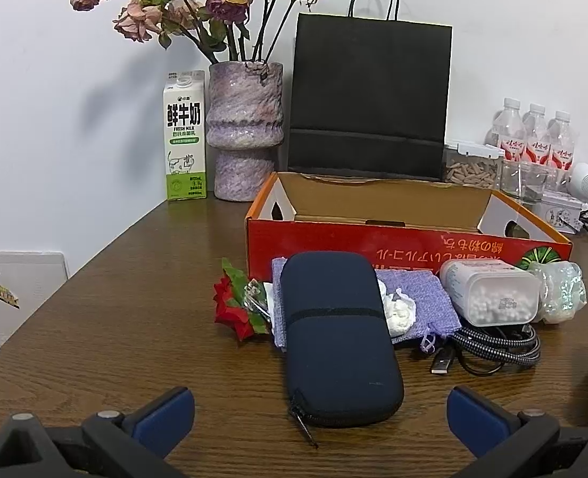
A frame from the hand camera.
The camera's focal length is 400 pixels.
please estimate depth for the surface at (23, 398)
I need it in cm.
Approx. 22.6 centimetres.
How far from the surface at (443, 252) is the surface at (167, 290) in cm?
Approx. 27.2 centimetres.
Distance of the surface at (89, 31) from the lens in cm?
Approx. 71.0 centimetres.
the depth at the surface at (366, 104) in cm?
Approx. 62.4 centimetres.
